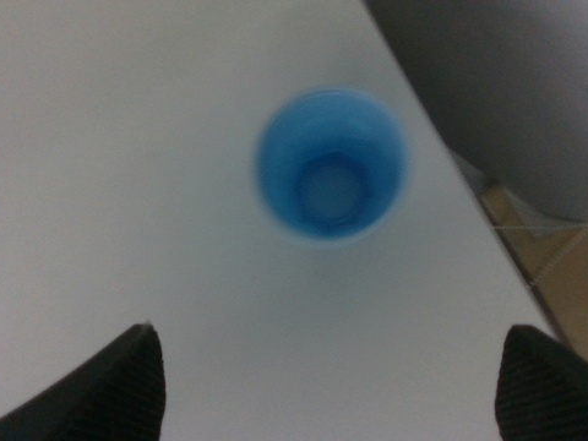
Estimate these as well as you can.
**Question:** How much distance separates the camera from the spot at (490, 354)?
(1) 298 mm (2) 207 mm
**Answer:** (1)

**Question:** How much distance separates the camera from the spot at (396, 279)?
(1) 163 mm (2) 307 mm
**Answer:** (2)

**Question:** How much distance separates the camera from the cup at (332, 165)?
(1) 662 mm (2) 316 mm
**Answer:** (2)

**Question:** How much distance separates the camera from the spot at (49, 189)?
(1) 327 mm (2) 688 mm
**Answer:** (1)

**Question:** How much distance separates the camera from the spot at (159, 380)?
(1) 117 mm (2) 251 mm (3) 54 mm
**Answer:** (1)

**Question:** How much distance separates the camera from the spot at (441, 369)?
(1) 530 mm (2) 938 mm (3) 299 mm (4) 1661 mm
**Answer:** (3)

